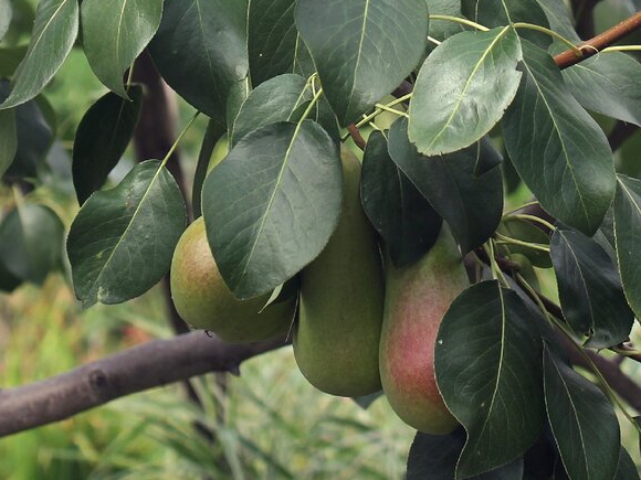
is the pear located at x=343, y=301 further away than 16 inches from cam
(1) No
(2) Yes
(2) Yes
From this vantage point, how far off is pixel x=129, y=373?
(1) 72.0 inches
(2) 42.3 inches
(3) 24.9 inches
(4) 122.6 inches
(2) 42.3 inches
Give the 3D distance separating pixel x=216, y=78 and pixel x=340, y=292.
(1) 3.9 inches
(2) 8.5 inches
(1) 3.9 inches
